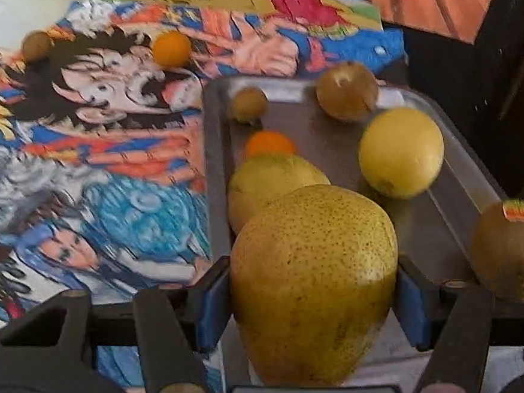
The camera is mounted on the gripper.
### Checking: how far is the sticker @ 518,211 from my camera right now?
About 22.9 cm

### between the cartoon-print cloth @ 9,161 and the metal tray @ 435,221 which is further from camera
The metal tray

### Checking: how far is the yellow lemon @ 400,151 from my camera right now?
About 26.2 cm

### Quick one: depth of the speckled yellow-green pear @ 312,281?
About 11.5 cm

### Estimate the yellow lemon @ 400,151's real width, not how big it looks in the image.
About 5.4 cm

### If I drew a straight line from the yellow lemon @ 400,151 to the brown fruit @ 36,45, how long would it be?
About 31.1 cm

